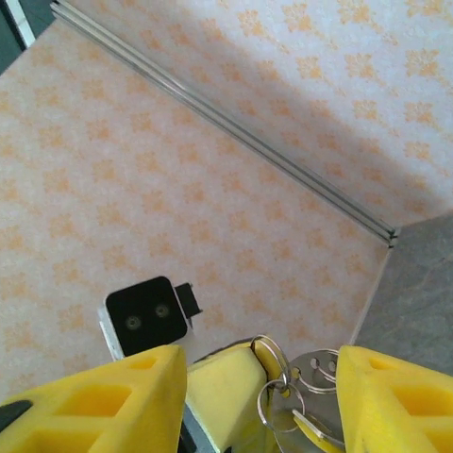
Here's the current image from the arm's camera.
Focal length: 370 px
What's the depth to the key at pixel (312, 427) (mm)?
131 mm.
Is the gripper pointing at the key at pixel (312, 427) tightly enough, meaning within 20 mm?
No.
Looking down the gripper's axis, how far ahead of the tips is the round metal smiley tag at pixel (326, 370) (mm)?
34 mm.
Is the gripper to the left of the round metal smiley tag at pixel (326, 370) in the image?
Yes.
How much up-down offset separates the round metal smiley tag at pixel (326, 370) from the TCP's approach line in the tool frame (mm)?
40 mm down.
